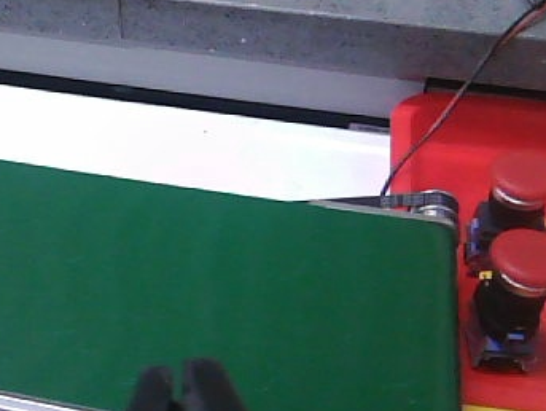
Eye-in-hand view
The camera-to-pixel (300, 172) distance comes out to 22.0 in.
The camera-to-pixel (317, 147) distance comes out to 22.9 in.
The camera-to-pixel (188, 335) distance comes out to 14.2 in.
